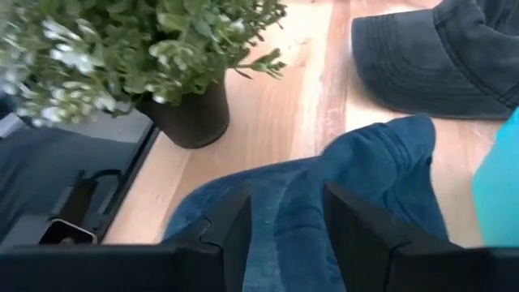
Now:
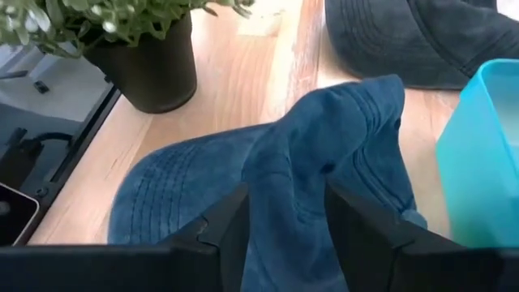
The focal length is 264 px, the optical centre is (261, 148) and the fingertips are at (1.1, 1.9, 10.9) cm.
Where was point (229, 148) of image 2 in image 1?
[263, 190]
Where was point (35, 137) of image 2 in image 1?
[92, 176]
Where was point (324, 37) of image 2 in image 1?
[352, 67]
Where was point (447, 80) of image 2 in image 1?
[483, 110]
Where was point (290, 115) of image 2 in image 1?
[321, 162]
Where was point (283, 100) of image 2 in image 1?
[312, 133]
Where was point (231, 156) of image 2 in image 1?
[266, 199]
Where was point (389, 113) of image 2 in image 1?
[419, 155]
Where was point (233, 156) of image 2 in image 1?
[268, 199]
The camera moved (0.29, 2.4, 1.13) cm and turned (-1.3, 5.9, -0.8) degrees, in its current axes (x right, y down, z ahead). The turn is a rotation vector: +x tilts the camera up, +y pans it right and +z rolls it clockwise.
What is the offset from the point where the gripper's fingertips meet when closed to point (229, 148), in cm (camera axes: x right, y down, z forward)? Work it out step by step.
Same point in image 1: (263, 190)
Lens distortion: small
Corrected for the turn = (263, 190) rotated by (1.3, -5.9, 0.8) degrees = (235, 184)
Disparity in y = 184 - 148 = 36 px
Pixels from centre = 184 - 148 = 36 px
Depth = (focal length · move down - pixels from centre · move ahead) / disparity = (264 · 2.4 - 36 · 1.13) / 36 = (633.6 - 40.68) / 36 = 592.92 / 36 = 16.5 cm
Right of the camera = (x - centre x) · depth / focal length = (229 - 261) · 16.5 / 264 = -2.0 cm
Down from the camera = (y - centre y) · depth / focal length = (148 - 148) · 16.5 / 264 = 0.0 cm
From the fingertips = (right, down, depth) - fingertips = (-2.0, 0.0, 16.5) - (1.1, 1.9, 10.9) = (-3.1, -1.9, 5.6) cm
Would the fingertips close on that exact spot? no
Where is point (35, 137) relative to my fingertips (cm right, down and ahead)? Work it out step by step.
Same point in image 1: (92, 176)
Lens distortion: small
Corrected for the turn = (92, 176) rotated by (1.3, -5.9, 0.8) degrees = (51, 169)
Disparity in y = 169 - 137 = 32 px
Pixels from centre = 169 - 148 = 21 px
Depth = (focal length · move down - pixels from centre · move ahead) / disparity = (264 · 2.4 - 21 · 1.13) / 32 = (633.6 - 23.73) / 32 = 609.87 / 32 = 19.1 cm
Right of the camera ≈ -16.6 cm
Down from the camera ≈ -0.8 cm
From the fingertips = (right, down, depth) - fingertips = (-16.6, -0.8, 19.1) - (1.1, 1.9, 10.9) = (-17.7, -2.7, 8.2) cm
Would the fingertips close on that exact spot? no
